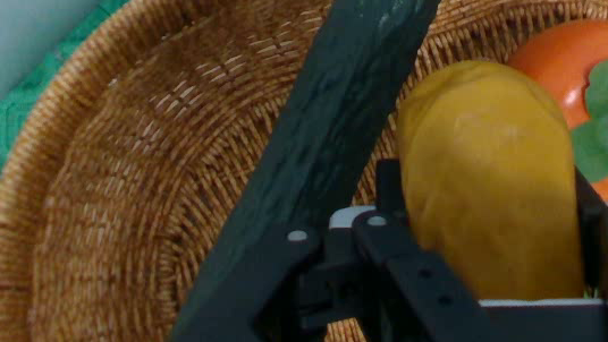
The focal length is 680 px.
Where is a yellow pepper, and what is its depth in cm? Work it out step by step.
Pixel: (484, 148)
Edges: (403, 188), (573, 174)
Size in the image = sqrt((573 - 403)**2 + (188 - 174)**2) = 171 px
Real size ~ 4.1 cm
Distance from the camera = focal length * real size / size in the image = 680 * 4.1 / 171 = 16.3 cm
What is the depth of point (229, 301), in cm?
12.1
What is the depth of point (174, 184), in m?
0.31
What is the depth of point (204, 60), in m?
0.30
